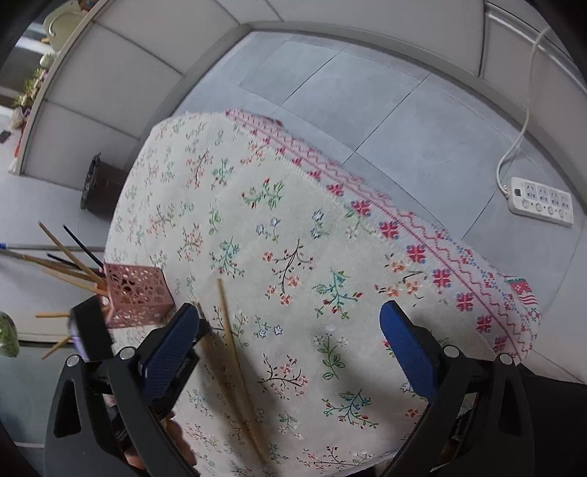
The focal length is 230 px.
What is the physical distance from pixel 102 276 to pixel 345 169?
0.329m

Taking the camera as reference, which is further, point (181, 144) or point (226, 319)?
point (181, 144)

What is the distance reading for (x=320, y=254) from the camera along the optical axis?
7.54 inches

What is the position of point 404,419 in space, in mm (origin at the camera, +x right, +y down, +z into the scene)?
(99, 153, 130)

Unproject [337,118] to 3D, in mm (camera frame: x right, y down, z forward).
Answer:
(119, -309, 497)

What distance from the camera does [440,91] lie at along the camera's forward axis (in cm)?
37.0

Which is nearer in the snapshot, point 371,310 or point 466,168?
point 371,310

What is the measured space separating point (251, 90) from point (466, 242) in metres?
0.800

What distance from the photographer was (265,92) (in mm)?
632

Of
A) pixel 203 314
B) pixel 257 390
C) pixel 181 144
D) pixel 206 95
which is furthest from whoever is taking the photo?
pixel 206 95

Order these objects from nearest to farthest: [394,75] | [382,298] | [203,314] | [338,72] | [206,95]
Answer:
[382,298], [203,314], [394,75], [338,72], [206,95]

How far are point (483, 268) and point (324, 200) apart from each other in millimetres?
151

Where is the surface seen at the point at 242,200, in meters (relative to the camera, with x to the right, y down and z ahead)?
(-0.052, -0.046, 0.240)

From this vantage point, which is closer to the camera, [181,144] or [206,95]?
[181,144]

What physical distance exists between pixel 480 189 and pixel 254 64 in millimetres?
894

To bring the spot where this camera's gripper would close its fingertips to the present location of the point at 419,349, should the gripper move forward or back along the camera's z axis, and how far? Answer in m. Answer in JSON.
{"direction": "back", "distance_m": 0.059}

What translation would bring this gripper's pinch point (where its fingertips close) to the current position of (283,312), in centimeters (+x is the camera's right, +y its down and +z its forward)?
(-0.7, 2.8, 7.1)

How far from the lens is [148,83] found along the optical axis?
714mm

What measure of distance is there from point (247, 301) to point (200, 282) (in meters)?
0.077

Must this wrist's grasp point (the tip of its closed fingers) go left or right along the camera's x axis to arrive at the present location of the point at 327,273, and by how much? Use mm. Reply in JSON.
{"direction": "right", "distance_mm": 31}

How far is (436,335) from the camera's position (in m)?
0.135

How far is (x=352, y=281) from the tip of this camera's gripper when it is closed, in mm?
66

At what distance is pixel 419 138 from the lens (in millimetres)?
396

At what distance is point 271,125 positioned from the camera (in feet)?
0.850

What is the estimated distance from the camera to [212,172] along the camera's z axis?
0.278 m

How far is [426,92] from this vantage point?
15.26 inches

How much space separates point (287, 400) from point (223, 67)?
1.218m
